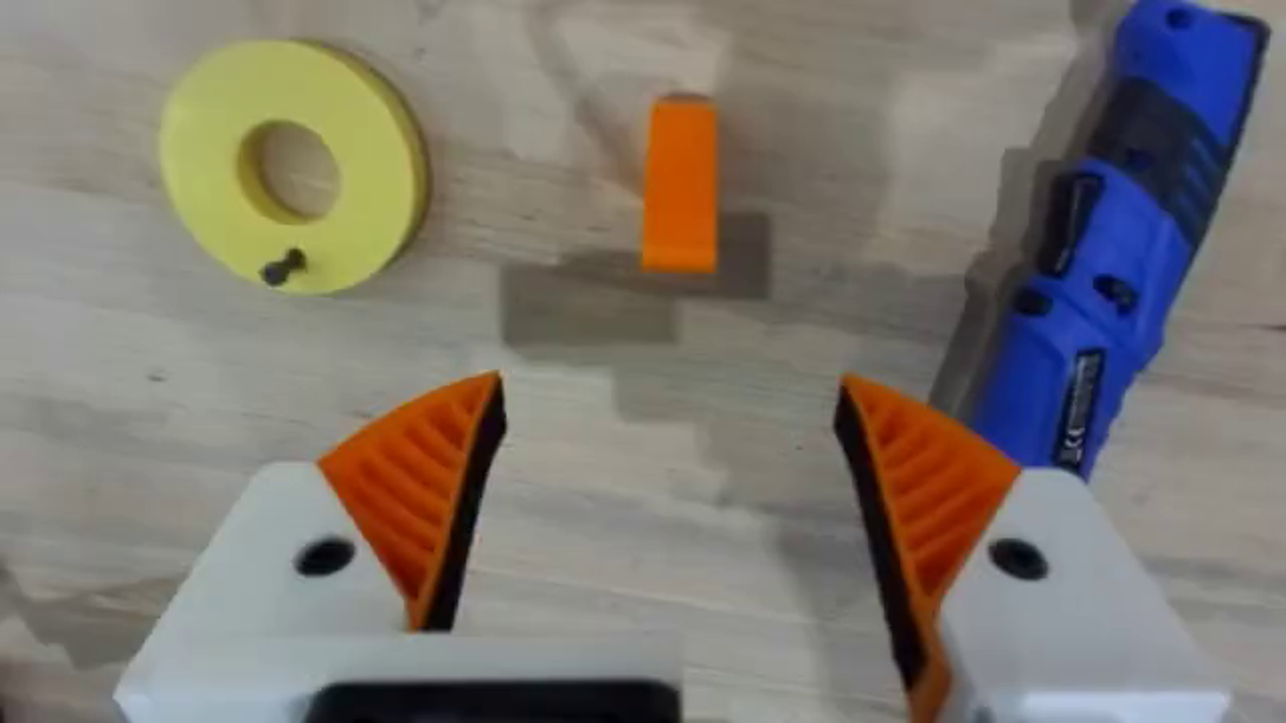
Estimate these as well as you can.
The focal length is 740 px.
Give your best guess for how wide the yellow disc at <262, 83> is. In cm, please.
9.1 cm
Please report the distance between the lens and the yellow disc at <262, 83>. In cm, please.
24.6 cm
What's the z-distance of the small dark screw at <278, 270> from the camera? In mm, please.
257 mm
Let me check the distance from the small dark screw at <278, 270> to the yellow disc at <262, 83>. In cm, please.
6.2 cm
